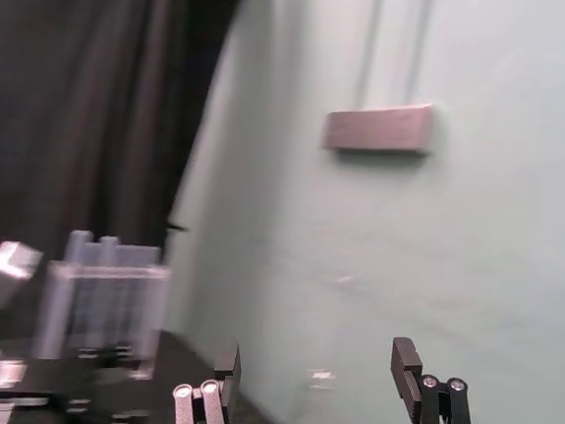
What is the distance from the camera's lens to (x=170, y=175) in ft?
3.683

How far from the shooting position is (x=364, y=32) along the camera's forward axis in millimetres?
981

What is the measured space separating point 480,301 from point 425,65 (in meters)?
0.497

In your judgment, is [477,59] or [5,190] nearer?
[477,59]

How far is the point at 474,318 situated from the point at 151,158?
883 millimetres

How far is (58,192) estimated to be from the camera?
1.129m

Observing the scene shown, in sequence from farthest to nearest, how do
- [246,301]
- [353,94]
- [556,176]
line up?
[246,301], [353,94], [556,176]

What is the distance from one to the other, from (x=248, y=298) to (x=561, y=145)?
110.1 centimetres

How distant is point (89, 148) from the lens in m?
1.140

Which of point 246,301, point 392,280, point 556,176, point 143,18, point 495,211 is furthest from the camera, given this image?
point 246,301

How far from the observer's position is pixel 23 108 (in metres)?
1.067

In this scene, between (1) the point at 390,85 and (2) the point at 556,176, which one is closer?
(2) the point at 556,176

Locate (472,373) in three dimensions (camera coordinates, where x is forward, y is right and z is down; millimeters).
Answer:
(706, 356, 303)

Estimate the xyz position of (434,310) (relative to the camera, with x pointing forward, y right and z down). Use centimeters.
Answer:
(78.0, 31.3, 20.2)

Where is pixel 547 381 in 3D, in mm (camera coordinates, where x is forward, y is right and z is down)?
(600, 426, 272)

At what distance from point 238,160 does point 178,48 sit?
0.540 metres

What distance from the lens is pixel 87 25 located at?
3.660ft

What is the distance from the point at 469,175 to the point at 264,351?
92.0 centimetres

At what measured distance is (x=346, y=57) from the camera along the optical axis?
103.0cm

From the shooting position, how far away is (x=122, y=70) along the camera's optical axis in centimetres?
114.0

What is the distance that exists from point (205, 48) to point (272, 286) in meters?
0.767

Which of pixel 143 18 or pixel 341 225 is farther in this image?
pixel 143 18

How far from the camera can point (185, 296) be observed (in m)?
1.620
